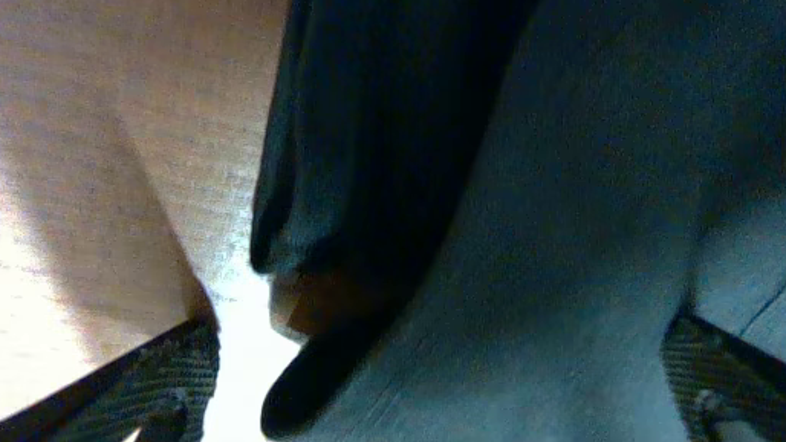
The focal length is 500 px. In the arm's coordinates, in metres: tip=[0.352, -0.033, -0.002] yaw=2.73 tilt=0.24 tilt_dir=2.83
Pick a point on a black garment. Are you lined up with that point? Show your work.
Black garment: at (699, 173)
Spot straight below the gripper: (433, 333)
Offset right in the picture ~ 0.054 m
Offset up in the picture ~ 0.030 m
Picture right, in the arm's axes = (cos(yaw), sin(yaw)) = (cos(2.73), sin(2.73)) = (-0.916, 0.400)
Picture up, in the arm's axes = (-sin(yaw), cos(yaw)) = (-0.400, -0.916)
Move = offset right * picture right + offset up * picture up = 0.054 * (-0.916, 0.400) + 0.030 * (-0.400, -0.916) = (-0.061, -0.006) m
Goal = tip + move = (0.352, -0.033) + (-0.061, -0.006) = (0.291, -0.039) m
Length of the move = sqrt((-0.061)**2 + (-0.006)**2) = 0.061 m
Lined up (within 0.02 m)? 0.061 >= 0.02, so no
